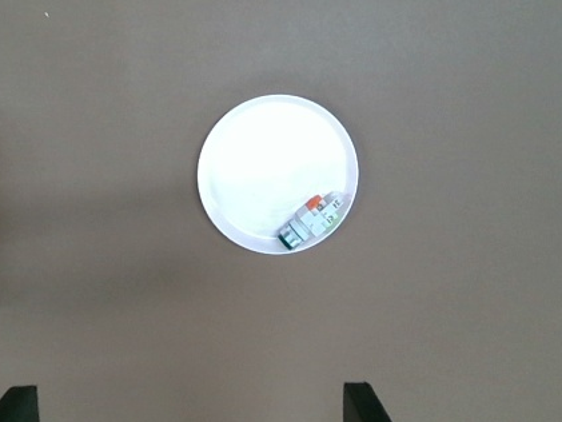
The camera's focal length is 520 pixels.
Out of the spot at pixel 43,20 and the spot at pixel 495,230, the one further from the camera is the spot at pixel 495,230.
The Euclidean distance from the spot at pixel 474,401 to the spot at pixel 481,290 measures 15.1 cm.
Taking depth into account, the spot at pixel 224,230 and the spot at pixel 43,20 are 31.5 cm apart.
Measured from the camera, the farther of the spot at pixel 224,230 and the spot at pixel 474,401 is the spot at pixel 474,401.
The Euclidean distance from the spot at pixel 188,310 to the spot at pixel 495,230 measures 38.6 cm.
